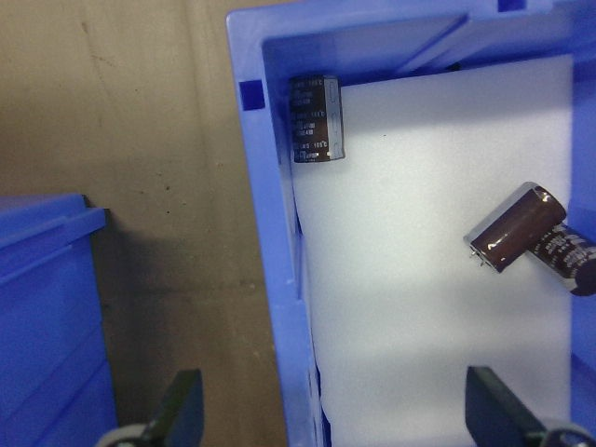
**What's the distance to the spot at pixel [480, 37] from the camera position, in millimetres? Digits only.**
185

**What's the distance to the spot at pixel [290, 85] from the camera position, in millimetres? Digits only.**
227

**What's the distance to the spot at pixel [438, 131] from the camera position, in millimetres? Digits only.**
260

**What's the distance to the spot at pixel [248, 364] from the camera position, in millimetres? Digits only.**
316

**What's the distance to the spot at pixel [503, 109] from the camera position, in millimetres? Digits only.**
257

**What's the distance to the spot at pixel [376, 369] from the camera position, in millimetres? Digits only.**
292

